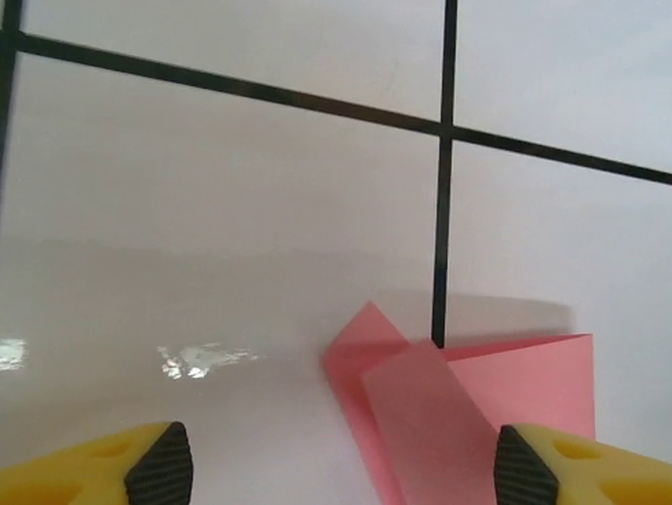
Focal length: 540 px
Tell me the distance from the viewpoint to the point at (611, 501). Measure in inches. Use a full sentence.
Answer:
The range from the camera to the point at (611, 501) is 2.7 in.
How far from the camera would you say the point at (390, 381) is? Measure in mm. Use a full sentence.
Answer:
The point at (390, 381) appears at a camera distance of 122 mm.
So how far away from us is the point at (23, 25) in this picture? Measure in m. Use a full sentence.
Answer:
Along the camera's viewing axis, the point at (23, 25) is 0.104 m out.
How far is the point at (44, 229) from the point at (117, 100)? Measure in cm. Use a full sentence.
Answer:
The 3D distance between the point at (44, 229) and the point at (117, 100) comes to 3.0 cm.
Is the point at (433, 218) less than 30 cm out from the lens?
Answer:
Yep.
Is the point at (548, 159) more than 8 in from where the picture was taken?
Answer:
Nope.
